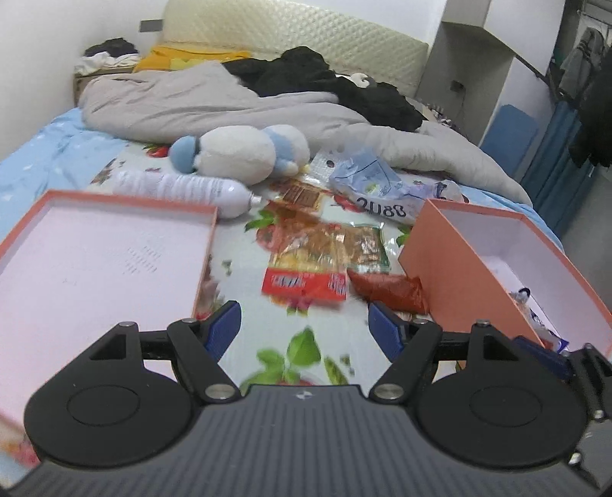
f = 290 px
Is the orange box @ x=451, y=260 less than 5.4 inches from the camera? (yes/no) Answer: No.
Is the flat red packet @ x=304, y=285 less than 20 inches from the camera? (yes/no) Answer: Yes.
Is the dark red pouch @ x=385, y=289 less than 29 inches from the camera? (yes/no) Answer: Yes.
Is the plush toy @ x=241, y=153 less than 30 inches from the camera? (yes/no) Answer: Yes.
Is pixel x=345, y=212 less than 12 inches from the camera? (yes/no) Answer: No.
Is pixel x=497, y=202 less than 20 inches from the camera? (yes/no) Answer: No.
